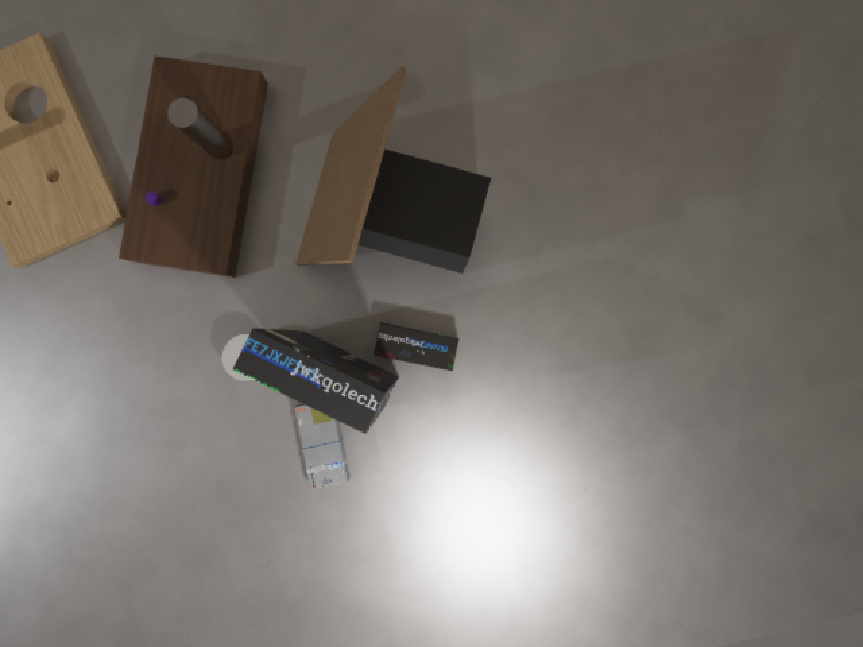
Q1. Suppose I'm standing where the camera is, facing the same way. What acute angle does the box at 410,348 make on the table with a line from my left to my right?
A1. 12°

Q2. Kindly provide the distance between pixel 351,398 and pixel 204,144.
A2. 251 millimetres

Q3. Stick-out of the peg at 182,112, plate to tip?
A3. 65 millimetres

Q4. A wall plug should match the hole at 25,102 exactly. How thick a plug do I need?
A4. 39 millimetres

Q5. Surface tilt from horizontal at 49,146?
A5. 0°

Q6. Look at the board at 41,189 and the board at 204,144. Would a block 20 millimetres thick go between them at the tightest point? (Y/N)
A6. N

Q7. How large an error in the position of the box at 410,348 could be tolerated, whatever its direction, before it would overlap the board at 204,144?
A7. 143 millimetres

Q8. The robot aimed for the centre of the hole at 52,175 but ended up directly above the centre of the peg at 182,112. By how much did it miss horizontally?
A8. 159 millimetres

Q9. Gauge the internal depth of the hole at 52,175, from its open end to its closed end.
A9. 6 millimetres

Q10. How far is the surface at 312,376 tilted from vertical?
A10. 90°

